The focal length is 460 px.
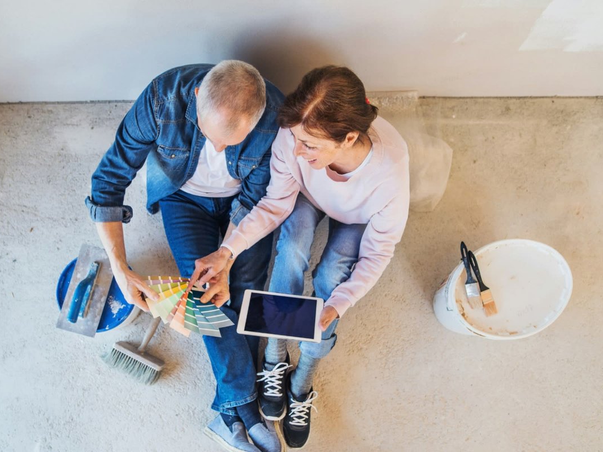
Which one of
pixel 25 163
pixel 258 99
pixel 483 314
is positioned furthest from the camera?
pixel 25 163

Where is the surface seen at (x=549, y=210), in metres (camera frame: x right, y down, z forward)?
(0.90, -0.06, 1.72)

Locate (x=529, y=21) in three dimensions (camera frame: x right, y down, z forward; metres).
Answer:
(0.65, -0.58, 1.34)

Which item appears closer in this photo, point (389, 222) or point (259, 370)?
point (389, 222)

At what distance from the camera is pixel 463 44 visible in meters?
1.44

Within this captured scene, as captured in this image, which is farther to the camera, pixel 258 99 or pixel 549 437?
pixel 549 437

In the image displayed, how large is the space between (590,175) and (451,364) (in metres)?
0.88

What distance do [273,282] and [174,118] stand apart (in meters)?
0.55

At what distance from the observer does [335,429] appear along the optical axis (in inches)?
59.5

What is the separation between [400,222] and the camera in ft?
4.11

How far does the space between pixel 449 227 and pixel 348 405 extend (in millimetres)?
719

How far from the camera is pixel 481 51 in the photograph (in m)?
1.48

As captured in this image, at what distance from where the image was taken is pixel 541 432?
1.53m

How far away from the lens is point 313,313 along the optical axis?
4.17ft

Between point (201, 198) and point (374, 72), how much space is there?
2.38 feet

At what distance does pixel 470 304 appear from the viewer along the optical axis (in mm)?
1424

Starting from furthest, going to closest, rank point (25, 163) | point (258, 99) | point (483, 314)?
point (25, 163)
point (483, 314)
point (258, 99)

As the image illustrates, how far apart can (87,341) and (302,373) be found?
75cm

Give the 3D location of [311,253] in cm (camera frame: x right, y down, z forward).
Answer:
(3, 10, 164)

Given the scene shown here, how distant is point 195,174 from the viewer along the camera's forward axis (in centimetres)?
138

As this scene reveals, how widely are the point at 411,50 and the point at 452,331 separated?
94 cm

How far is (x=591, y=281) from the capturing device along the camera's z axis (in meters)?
1.65

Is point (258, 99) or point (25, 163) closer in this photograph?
point (258, 99)
